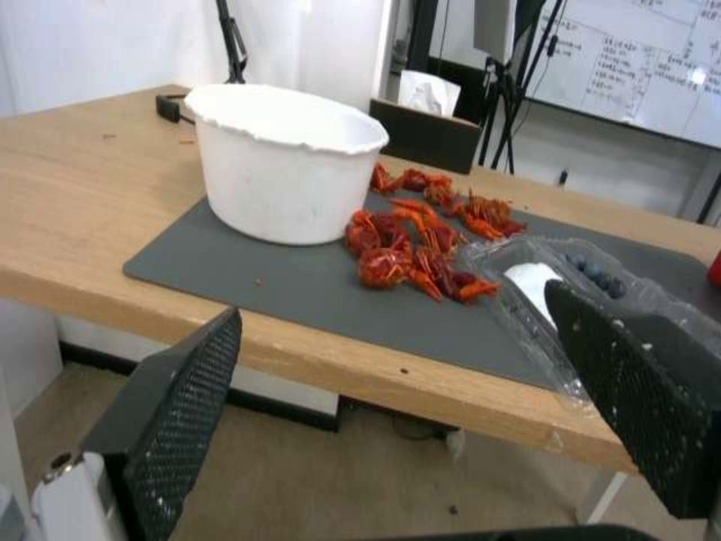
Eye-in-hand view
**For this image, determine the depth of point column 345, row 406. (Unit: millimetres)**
Around 1295 millimetres.

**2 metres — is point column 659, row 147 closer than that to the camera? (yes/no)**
no

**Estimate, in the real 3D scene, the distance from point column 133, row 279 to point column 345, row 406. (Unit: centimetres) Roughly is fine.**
They're about 106 centimetres apart.

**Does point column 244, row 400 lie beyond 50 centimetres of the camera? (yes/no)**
yes

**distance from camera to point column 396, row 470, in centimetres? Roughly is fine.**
About 117 centimetres.

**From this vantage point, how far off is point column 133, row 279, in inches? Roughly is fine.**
About 12 inches.

